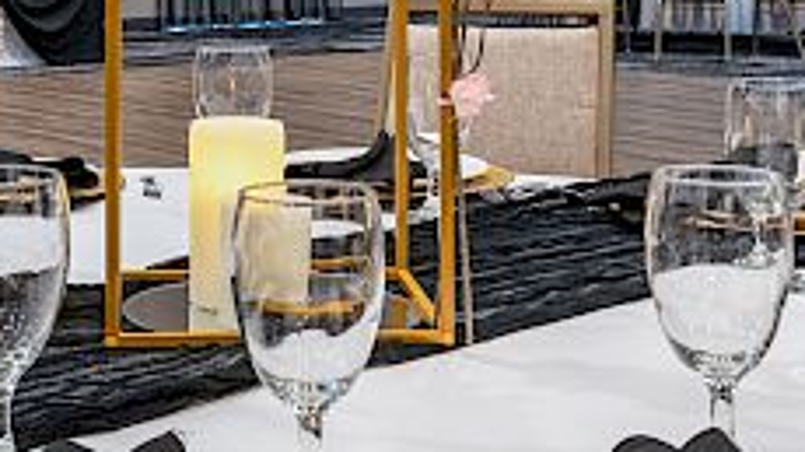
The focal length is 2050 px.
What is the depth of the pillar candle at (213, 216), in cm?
163.5
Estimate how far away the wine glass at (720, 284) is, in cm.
120.3
